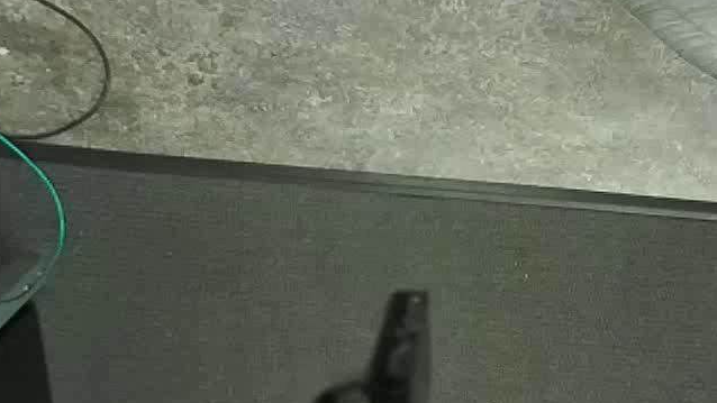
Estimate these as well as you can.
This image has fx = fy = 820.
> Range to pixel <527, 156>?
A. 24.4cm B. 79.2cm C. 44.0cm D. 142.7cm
D
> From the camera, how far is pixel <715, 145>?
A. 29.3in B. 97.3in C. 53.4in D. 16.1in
C
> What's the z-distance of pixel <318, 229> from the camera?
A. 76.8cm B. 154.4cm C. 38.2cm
B
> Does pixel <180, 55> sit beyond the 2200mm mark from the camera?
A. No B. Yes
A
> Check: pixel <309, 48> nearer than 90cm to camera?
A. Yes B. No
B
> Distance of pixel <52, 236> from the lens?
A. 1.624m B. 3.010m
A
